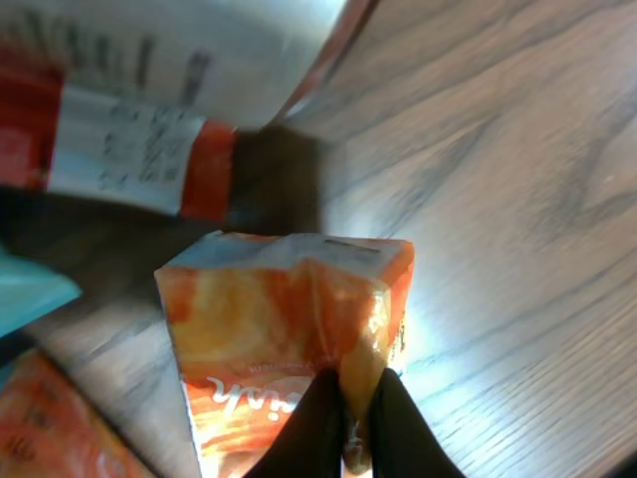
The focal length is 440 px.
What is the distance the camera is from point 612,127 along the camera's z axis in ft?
0.43

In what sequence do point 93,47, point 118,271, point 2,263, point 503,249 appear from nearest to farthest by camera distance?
point 93,47
point 2,263
point 118,271
point 503,249

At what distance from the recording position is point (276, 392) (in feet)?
0.32

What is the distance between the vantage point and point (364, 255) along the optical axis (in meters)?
0.09

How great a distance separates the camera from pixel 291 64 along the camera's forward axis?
4.7cm

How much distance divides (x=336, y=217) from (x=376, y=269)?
3.3cm

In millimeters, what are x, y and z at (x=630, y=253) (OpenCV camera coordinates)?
(118, 6, 155)

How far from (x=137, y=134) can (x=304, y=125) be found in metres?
0.04

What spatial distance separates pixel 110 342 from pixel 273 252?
5.1 centimetres

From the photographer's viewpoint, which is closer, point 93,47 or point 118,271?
point 93,47

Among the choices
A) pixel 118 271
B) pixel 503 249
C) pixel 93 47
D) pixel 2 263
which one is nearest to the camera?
pixel 93 47

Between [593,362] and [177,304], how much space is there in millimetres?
167

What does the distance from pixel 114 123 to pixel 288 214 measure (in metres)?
0.05

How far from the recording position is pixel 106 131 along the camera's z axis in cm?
8.0

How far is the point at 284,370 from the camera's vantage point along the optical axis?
9.4cm

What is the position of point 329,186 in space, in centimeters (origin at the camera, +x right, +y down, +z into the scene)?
(0.3, -1.4, 11.3)

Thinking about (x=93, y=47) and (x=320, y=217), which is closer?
(x=93, y=47)

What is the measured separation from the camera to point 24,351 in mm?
106

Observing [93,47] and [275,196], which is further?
[275,196]

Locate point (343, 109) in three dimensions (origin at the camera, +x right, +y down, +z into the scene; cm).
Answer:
(0.6, -3.2, 10.7)

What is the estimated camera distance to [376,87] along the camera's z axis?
10.8 cm

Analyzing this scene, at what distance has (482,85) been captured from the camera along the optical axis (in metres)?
0.12

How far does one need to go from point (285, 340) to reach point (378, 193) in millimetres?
48
